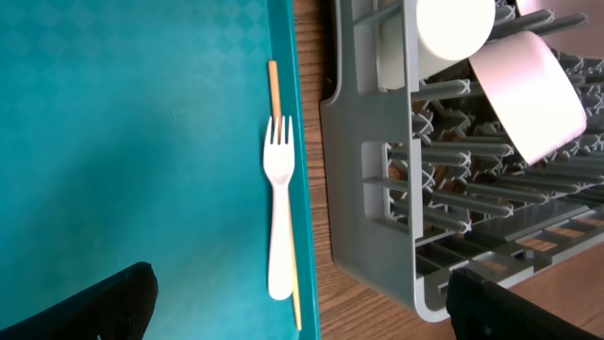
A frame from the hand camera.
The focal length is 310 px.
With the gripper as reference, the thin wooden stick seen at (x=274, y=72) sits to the left.
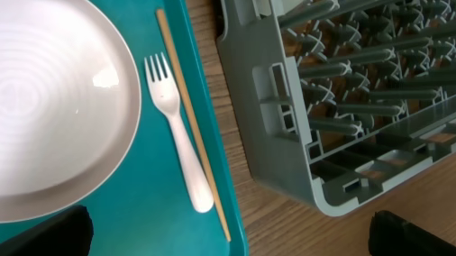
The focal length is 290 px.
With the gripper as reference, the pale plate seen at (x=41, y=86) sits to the left.
